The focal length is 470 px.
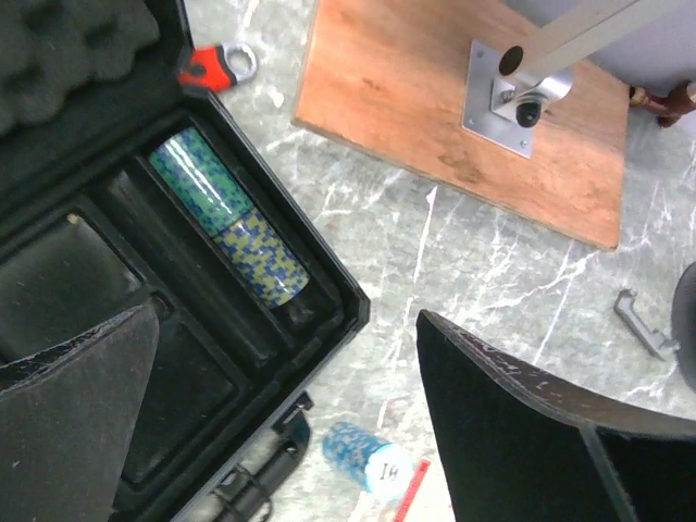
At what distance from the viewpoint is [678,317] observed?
26.43 inches

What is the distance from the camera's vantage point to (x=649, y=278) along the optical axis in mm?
654

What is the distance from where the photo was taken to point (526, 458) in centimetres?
7.9

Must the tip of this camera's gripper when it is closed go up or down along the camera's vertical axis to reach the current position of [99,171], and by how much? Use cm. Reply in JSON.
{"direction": "up", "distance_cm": 7.5}

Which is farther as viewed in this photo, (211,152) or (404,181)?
(404,181)

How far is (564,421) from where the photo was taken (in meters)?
0.069

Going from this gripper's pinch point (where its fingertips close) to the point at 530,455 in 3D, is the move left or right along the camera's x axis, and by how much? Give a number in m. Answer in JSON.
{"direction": "right", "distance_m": 0.049}

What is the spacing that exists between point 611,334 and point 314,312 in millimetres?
420

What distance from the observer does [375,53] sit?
435 millimetres

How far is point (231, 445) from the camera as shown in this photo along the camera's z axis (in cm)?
30.5

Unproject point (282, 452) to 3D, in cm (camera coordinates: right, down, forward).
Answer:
(-5.0, 14.5, 35.0)

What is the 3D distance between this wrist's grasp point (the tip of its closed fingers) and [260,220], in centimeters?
19.4

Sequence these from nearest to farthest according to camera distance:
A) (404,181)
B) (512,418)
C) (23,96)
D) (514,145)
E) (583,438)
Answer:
(583,438), (512,418), (23,96), (404,181), (514,145)

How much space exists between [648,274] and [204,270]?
0.592m

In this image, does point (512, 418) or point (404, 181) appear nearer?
point (512, 418)

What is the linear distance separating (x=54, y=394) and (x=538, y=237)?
0.540m

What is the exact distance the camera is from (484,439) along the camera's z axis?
97mm

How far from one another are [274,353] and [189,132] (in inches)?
6.75

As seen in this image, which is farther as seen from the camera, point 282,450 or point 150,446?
point 282,450

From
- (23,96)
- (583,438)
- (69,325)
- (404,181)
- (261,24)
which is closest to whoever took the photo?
(583,438)

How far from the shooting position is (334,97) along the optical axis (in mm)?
410

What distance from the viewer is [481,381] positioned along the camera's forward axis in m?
0.098

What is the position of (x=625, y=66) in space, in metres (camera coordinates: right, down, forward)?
(0.350, -0.246, 0.626)

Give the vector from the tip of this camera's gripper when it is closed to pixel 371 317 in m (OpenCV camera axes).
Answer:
(0.040, 0.032, 0.277)

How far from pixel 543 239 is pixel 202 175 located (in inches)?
15.75

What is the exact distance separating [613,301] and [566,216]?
141 mm

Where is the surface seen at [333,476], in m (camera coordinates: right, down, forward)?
(-0.013, 0.181, 0.392)
